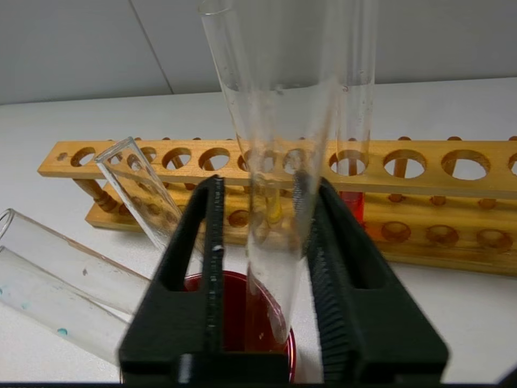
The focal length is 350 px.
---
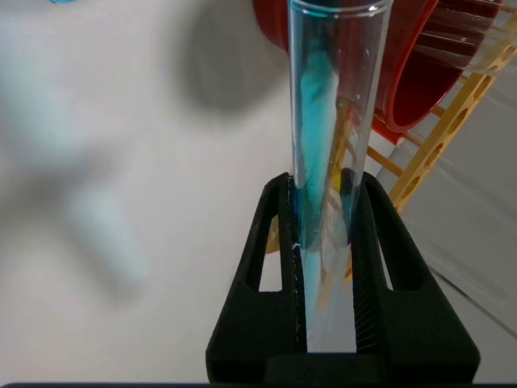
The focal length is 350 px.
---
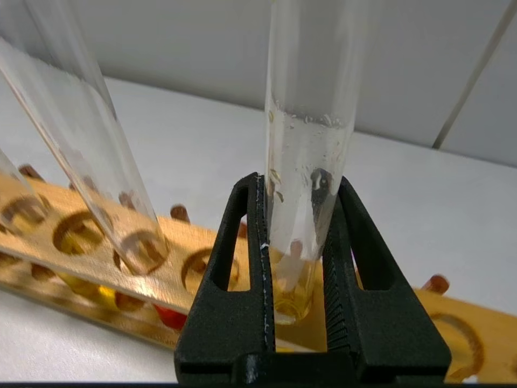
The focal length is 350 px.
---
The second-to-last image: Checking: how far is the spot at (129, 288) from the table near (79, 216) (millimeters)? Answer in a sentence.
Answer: distance from the spot at (129, 288) to the table near (79, 216) is roughly 85 millimetres
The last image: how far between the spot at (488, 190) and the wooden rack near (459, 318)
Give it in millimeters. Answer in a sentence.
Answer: The spot at (488, 190) and the wooden rack near (459, 318) sit about 190 millimetres from each other.
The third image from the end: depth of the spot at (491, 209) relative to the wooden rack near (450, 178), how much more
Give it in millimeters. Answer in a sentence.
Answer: The distance from the camera to the spot at (491, 209) exceeds that to the wooden rack near (450, 178) by 63 millimetres.
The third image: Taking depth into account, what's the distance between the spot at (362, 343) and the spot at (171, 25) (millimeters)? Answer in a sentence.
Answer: The straight-line distance between the spot at (362, 343) and the spot at (171, 25) is 294 millimetres.
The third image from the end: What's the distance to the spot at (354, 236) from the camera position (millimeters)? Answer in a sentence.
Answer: From where the picture was taken, the spot at (354, 236) is about 135 millimetres away.
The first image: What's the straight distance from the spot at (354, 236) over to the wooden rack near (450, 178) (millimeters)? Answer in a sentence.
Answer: The spot at (354, 236) and the wooden rack near (450, 178) sit about 87 millimetres from each other.
